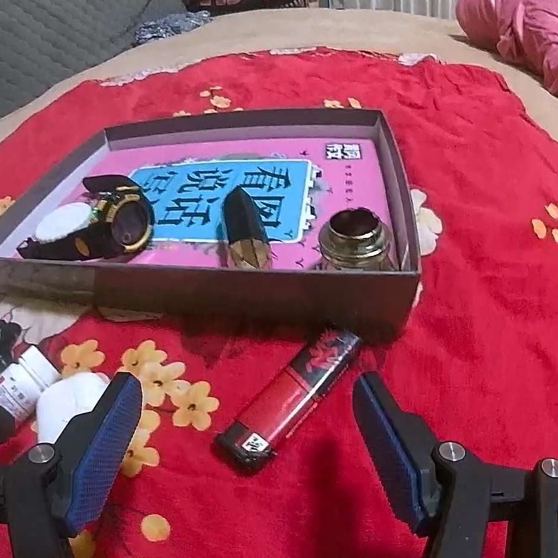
1. To place a cup beside the watch on the side away from the red-and-black patterned lighter, should it go right or left of the watch in the image?
left
2. Sweeping the watch farther from the red-and-black patterned lighter: fingers go on which side of the watch, left or right, in the camera view?
right
